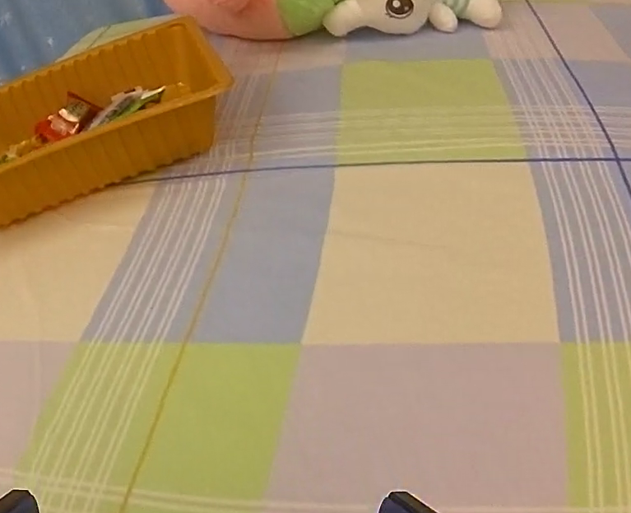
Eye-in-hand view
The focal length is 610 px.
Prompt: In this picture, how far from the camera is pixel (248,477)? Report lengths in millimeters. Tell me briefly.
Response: The estimated depth of pixel (248,477) from the camera is 292 millimeters.

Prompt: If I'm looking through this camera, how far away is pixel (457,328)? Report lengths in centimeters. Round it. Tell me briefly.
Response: Pixel (457,328) lies at roughly 34 centimeters from the camera.

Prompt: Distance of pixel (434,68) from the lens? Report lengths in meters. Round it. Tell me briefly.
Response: The camera is separated from pixel (434,68) by 0.57 meters.

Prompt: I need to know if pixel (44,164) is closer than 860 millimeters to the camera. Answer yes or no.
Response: Yes

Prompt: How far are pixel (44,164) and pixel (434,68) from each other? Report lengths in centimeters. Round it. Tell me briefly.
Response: In the real scene, pixel (44,164) and pixel (434,68) are separated by 36 centimeters, point to point.

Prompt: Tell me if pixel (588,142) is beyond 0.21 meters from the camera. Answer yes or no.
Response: Yes

